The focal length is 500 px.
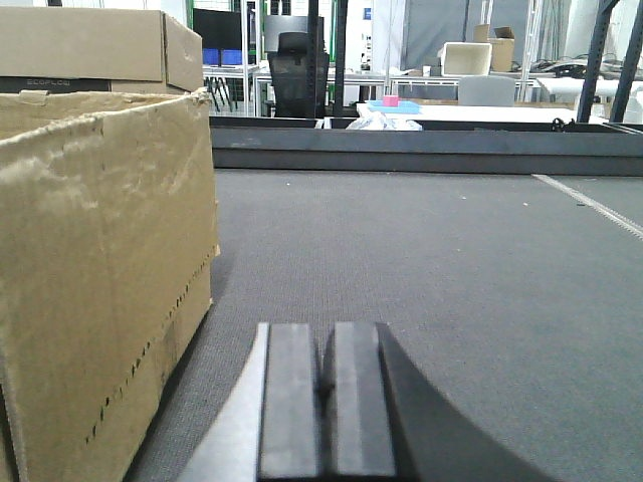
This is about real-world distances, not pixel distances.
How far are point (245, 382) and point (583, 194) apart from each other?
2.957 ft

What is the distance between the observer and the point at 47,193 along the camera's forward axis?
183 mm

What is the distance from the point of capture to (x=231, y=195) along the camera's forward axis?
33.57 inches

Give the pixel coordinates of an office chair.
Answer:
[294,71]

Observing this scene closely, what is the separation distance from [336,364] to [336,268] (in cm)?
46.3

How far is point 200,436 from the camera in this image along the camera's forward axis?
345 mm

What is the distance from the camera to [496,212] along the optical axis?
29.69 inches

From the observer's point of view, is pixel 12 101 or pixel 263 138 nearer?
pixel 12 101

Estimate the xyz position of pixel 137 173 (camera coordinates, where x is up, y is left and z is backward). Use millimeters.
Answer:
(28, 98, -267)

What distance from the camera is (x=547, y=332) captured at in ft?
1.431

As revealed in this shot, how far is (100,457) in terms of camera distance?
0.766 ft

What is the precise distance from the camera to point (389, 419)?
0.270ft

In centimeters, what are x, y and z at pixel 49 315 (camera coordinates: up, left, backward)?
(-3.4, 10.0, -18.6)

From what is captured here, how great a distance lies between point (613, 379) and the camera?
1.225 feet

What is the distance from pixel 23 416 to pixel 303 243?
1.526 ft

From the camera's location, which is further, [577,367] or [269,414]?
[577,367]

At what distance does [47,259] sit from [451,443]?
0.164 m

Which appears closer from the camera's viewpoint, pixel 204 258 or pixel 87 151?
pixel 87 151
